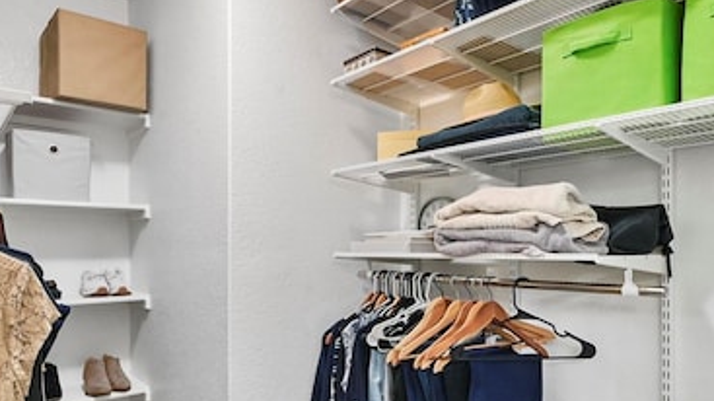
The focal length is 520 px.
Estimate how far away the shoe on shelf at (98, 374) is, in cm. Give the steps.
Edges: (97, 356), (97, 397)
Actual size: about 17.9 cm
Size in the image = 397 - 356 = 41 px
Distance from the camera = focal length * actual size / size in the image = 520 * 17.9 / 41 = 227.0 cm
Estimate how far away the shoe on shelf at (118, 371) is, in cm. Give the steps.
Edges: (110, 354), (123, 392)
Actual size: about 17.7 cm
Size in the image = sqrt((123 - 110)^2 + (392 - 354)^2) = 40 px
Distance from the camera = focal length * actual size / size in the image = 520 * 17.7 / 40 = 230.1 cm
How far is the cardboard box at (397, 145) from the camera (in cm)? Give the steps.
Edges: (376, 137), (426, 134)
Actual size: about 17.4 cm
Size in the image = sqrt((426 - 376)^2 + (137 - 134)^2) = 50 px
Distance from the camera = focal length * actual size / size in the image = 520 * 17.4 / 50 = 181.0 cm
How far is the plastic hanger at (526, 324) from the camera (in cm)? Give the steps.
Edges: (511, 286), (596, 353)
Actual size: about 30.8 cm
Size in the image = sqrt((596 - 511)^2 + (353 - 286)^2) = 108 px
Distance from the camera = focal length * actual size / size in the image = 520 * 30.8 / 108 = 148.3 cm
